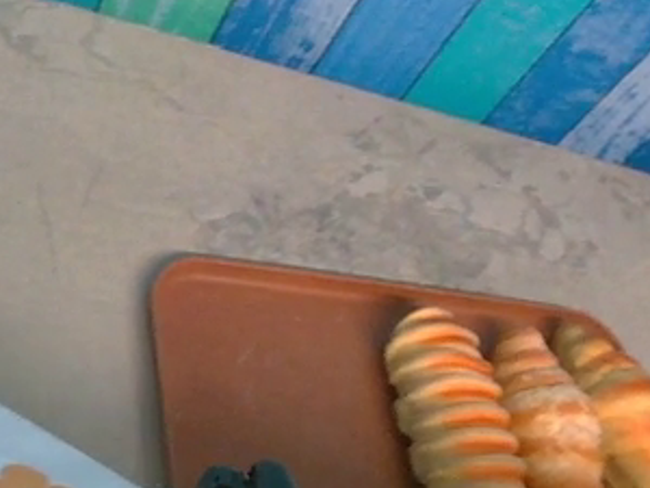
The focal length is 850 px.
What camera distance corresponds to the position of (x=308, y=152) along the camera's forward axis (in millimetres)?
627

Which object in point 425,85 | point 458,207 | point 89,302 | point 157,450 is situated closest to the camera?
point 157,450

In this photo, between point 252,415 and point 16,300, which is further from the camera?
point 252,415

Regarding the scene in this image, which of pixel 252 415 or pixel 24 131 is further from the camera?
pixel 24 131

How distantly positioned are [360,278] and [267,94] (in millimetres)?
171

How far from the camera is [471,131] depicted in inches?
30.01

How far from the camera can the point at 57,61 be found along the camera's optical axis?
54.6 centimetres

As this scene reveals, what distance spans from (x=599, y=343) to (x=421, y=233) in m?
0.14

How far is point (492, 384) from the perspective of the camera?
519 millimetres

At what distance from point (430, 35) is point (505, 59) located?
0.08 metres

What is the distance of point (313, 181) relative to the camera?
61.0cm

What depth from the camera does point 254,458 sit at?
449 mm

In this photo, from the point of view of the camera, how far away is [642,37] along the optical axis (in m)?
0.77

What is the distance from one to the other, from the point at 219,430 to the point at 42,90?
0.25 meters

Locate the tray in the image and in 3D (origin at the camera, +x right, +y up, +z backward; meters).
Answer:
[278, 389], at (-0.027, -0.082, -0.484)

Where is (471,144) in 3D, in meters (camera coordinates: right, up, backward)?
(0.126, 0.087, -0.750)

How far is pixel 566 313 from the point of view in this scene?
659 mm

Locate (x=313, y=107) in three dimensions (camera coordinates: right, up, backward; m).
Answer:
(-0.010, 0.107, -0.662)
